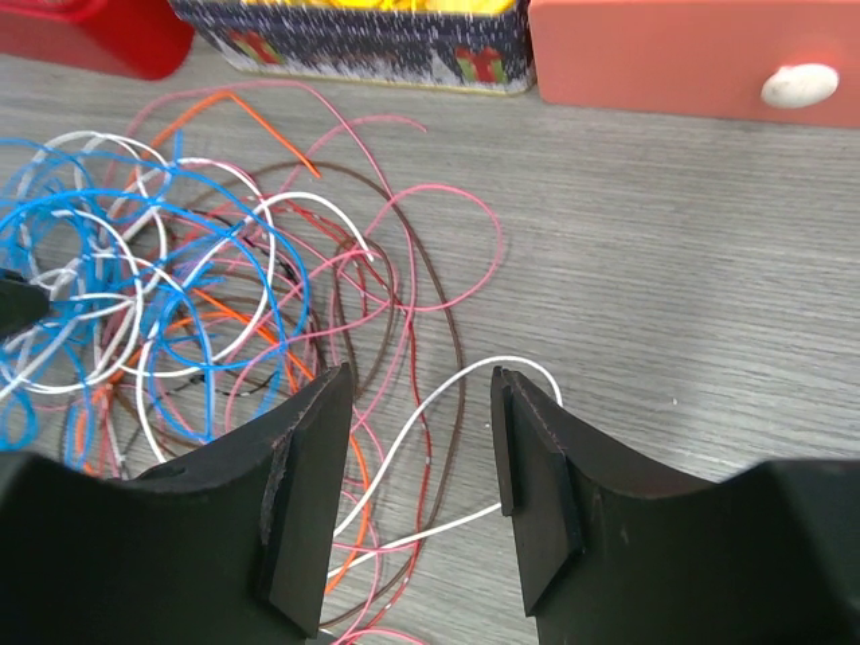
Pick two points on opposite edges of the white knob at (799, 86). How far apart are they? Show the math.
Real size: about 1.4 cm
Edges: (797, 66), (802, 106)
Size in pixels = sqrt((802 - 797)^2 + (106 - 66)^2) = 40 px
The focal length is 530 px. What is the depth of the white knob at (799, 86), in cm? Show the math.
Distance = focal length * real size / size in pixels = 530 * 1.4 / 40 = 18.6 cm
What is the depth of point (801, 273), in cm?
20.2
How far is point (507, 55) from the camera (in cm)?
20.9
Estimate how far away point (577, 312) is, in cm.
22.1
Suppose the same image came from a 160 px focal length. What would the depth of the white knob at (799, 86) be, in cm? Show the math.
Distance = focal length * real size / size in pixels = 160 * 1.4 / 40 = 5.6 cm
